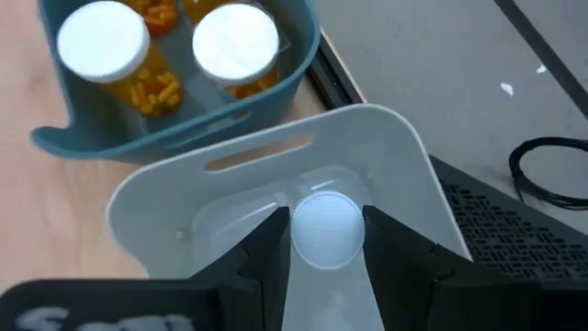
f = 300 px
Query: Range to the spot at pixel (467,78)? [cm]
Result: 112.7 centimetres
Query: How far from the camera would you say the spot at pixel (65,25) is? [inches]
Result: 6.2 inches
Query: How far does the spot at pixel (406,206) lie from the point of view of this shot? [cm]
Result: 15.2 centimetres
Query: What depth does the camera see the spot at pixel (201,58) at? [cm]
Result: 15.3 centimetres
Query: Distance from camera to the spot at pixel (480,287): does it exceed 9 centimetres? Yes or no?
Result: no
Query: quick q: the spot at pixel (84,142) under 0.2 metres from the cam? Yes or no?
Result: yes
